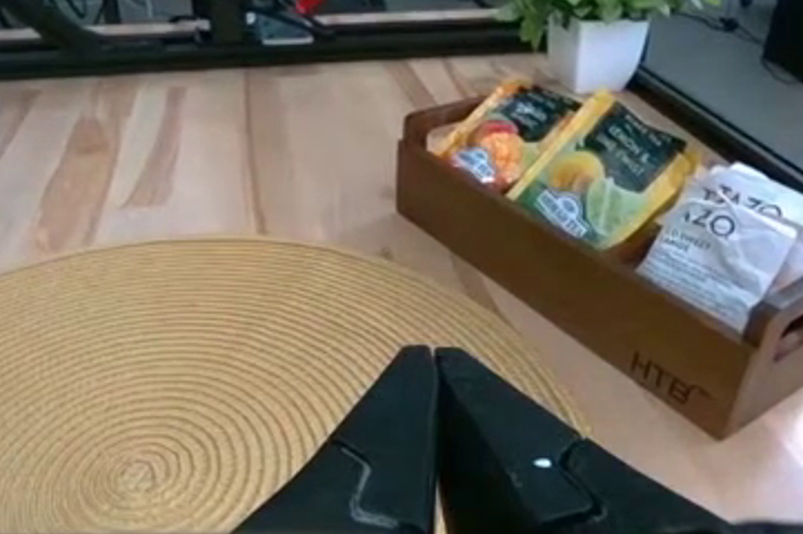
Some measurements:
<question>What depth would a depth sensor at the camera report for the white sachet at pixel (719, 252) (cm)? Don't use digits.</question>
<answer>Twenty-nine centimetres</answer>
<question>From this photo, how wide is the white sachet at pixel (719, 252) (cm)? Don't use digits.</question>
<answer>Five centimetres</answer>
<question>Could you estimate how far the brown wooden tray at pixel (719, 374) is from the camera (cm)? Don't use digits.</question>
<answer>Twenty-nine centimetres</answer>
